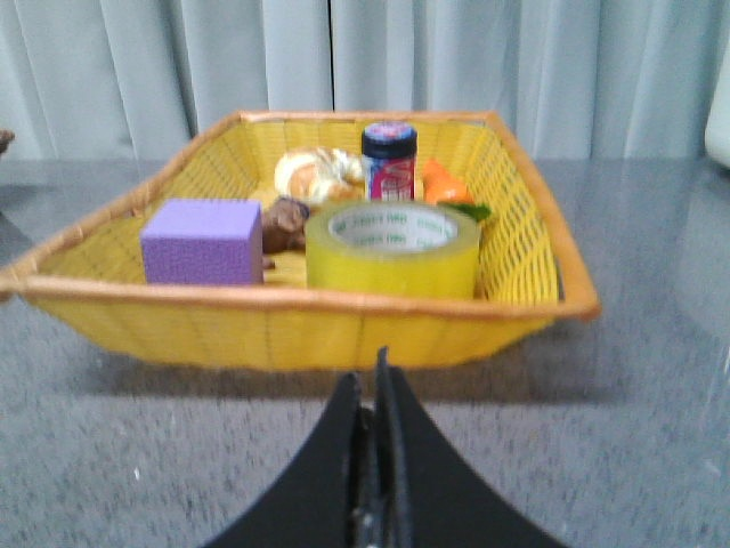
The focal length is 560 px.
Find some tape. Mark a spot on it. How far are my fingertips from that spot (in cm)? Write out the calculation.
Where the fingertips would meet: pixel (375, 415), depth ~ 11.7 cm
Tape: pixel (361, 254), depth ~ 31.7 cm
Forward = object depth - fingertip depth = 31.7 - 11.7 = 20.0 cm
Right of the fingertips ~ -0.3 cm
Down from the fingertips ~ -3.6 cm
Total distance = sqrt(forward**2 + right**2 + down**2) = sqrt(20.0**2 + (-0.3)**2 + (-3.6)**2) = 20.3 cm
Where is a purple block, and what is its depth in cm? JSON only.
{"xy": [201, 242], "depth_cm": 32.8}
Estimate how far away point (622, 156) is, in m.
0.745
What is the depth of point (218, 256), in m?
0.331
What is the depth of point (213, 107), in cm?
75.9
